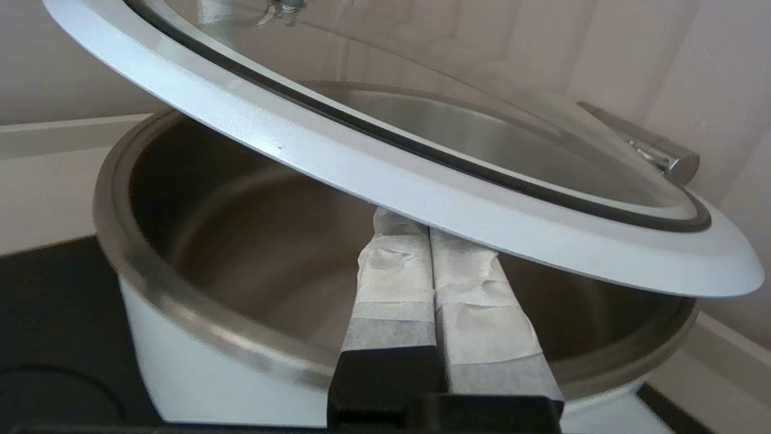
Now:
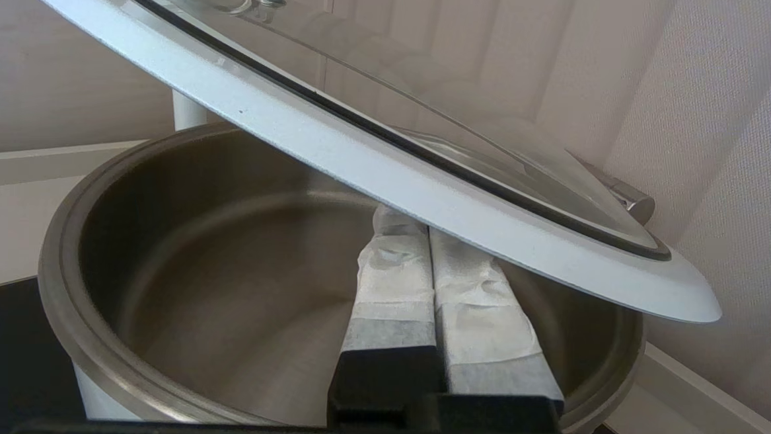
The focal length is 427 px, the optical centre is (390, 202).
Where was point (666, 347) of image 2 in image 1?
[710, 309]
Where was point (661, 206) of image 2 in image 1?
[707, 161]
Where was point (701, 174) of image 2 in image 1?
[751, 128]
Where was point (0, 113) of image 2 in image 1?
[43, 91]
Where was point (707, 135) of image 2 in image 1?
[759, 86]
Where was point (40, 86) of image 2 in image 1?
[78, 64]
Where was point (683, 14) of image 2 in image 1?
out of view
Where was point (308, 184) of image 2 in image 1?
hidden
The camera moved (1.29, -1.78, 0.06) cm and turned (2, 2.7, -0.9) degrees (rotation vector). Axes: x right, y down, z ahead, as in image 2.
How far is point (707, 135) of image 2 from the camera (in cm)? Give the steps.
In image 1: (759, 86)
Lens distortion: small
Corrected for the turn = (759, 86) rotated by (-2, -2.7, 0.9) degrees = (724, 111)
Parallax in y = 111 - 135 = -24 px
Pixels from centre = 111 - 202 = -91 px
Depth = (focal length * move down - pixels from centre * move ahead) / parallax = (427 * (-1.78) - (-91) * 0.06) / (-24) = (-760.06 - (-5.46)) / (-24) = -754.6 / (-24) = 31.4 cm
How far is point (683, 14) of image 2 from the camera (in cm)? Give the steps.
In image 1: out of view, so can't triangulate
Depth ≈ 31.2 cm
